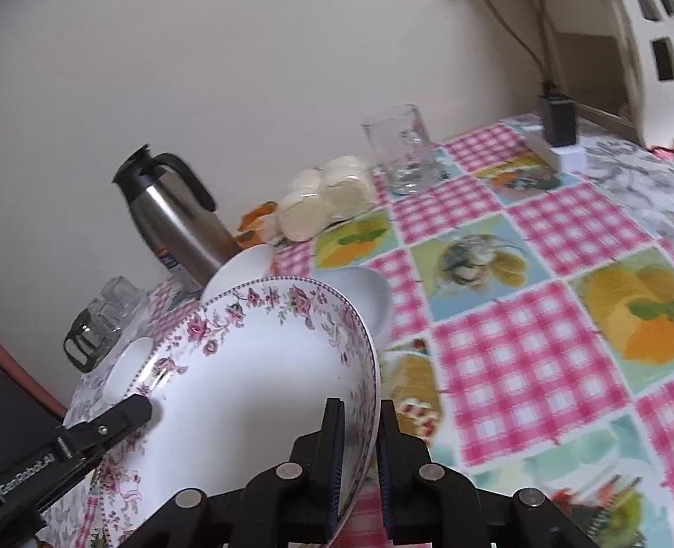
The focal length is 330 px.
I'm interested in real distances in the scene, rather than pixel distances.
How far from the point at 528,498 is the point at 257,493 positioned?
0.212 ft

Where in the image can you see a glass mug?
[402,149]

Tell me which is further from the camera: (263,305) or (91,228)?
(91,228)

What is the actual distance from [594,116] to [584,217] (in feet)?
1.120

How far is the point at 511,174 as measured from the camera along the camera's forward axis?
1.228 ft

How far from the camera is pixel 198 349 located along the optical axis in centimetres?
20.0

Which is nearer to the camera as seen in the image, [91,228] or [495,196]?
[495,196]

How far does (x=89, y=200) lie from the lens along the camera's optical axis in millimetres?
627

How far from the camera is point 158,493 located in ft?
0.456

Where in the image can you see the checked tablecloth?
[536,373]

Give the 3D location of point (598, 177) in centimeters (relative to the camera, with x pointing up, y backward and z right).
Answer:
(13.3, -29.3, 31.1)

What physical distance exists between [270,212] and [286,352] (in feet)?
1.439

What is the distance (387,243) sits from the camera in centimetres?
37.9

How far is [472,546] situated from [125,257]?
89.4 centimetres

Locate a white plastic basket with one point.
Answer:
(669,26)

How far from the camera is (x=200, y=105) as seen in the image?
542mm

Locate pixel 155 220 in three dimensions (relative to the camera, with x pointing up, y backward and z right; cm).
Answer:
(9.3, -45.7, -28.5)

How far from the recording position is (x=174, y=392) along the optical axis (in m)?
0.188

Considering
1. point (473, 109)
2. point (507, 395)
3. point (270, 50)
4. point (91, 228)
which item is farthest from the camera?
point (91, 228)

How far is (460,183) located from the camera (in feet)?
1.351
